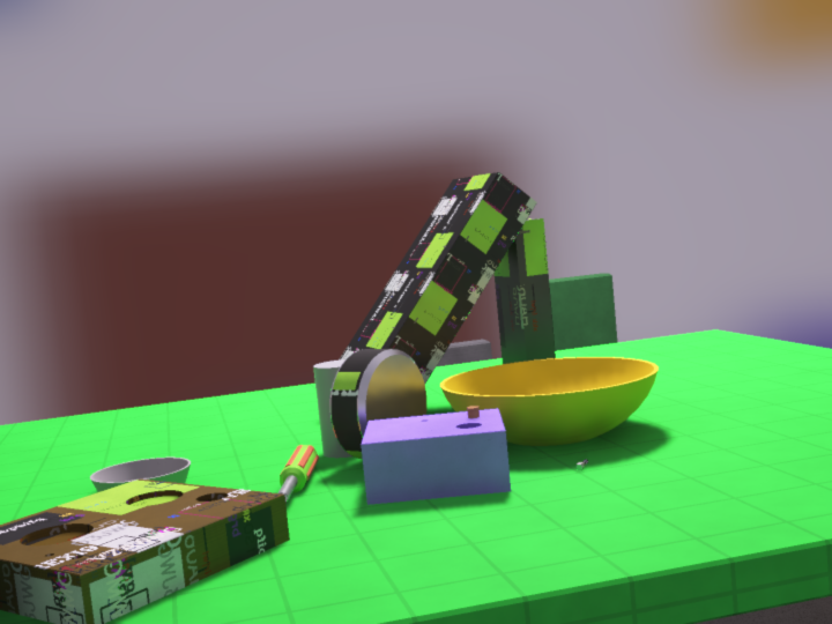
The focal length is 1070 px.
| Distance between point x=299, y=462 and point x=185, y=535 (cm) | 18.9 |
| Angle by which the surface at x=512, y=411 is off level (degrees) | 62 |
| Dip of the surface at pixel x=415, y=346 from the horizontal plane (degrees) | 90 |
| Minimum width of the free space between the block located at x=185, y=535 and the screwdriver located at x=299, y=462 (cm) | 3.2 |
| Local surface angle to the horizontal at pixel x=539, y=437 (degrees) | 34 |
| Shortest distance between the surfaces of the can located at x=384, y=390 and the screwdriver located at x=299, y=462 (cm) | 2.0 |
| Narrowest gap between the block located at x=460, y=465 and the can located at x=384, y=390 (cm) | 1.0 |
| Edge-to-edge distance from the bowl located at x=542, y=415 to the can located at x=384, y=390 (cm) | 1.2 |
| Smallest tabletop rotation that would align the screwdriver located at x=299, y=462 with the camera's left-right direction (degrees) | 88 |
